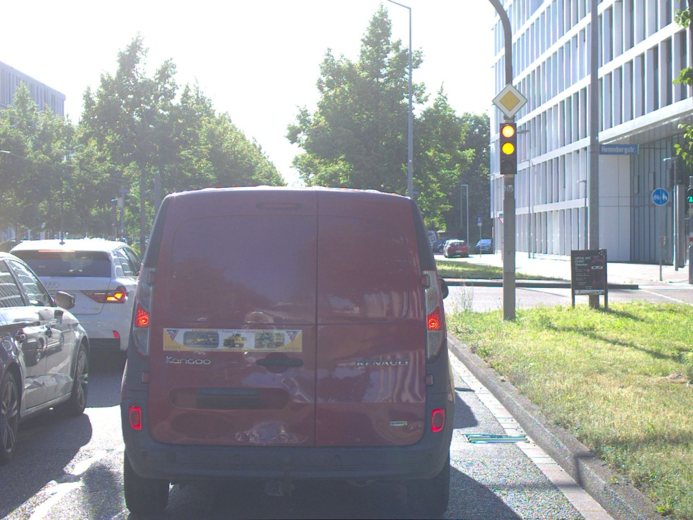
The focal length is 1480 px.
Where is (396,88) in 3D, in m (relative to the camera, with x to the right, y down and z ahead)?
(2.23, -7.67, 66.74)

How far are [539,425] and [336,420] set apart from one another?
462cm

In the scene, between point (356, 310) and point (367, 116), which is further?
point (367, 116)

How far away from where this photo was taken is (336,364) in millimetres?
7483

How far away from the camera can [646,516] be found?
25.3 ft

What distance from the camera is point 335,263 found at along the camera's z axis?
7.49 m

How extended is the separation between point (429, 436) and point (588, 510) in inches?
58.4

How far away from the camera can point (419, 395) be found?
7.52 m

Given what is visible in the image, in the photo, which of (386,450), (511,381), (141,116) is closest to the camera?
(386,450)

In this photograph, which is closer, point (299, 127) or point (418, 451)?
point (418, 451)

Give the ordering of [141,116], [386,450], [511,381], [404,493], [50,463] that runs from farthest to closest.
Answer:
[141,116]
[511,381]
[50,463]
[404,493]
[386,450]

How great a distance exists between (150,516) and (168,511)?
180 millimetres

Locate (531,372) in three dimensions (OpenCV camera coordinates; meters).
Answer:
(1.90, 1.14, 15.22)

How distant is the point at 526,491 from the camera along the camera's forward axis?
365 inches

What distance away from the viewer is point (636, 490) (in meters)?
8.50

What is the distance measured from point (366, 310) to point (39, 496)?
2466 millimetres

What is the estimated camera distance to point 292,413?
7.43 meters

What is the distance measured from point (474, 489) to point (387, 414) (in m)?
2.03

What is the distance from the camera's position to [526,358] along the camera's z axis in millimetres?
16581

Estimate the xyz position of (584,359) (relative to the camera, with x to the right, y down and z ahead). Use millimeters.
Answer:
(2659, 1103, 16569)

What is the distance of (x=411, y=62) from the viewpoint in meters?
68.0

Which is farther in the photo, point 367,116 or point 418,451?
point 367,116

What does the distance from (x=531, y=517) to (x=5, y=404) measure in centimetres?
337
